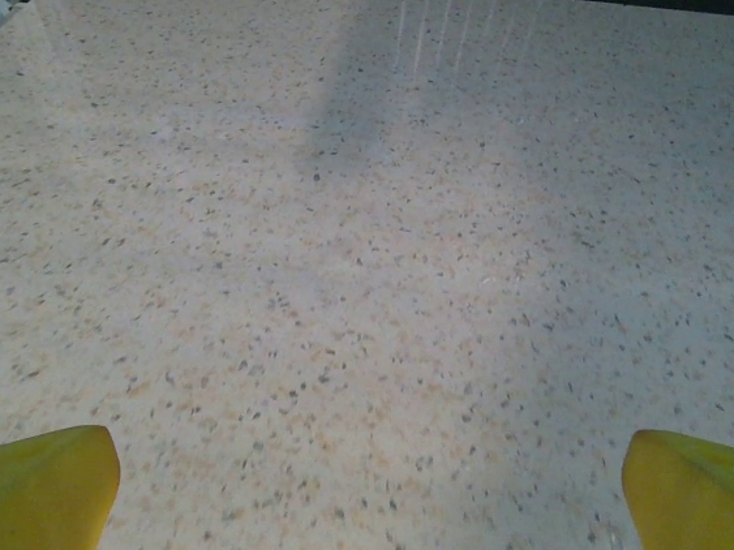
- How far away does the spot at column 569, row 485 sit from the point where this was shot?
- Approx. 170mm.
- Tell me how far into the scene the spot at column 168, row 279 sits, measured from the camera.
- Approx. 210mm.
- Estimate the camera's range to the spot at column 677, row 116.
- Approx. 313mm.
- Which of the spot at column 507, row 433 or the spot at column 419, row 278 is the shorter distance from the camera?
- The spot at column 507, row 433.
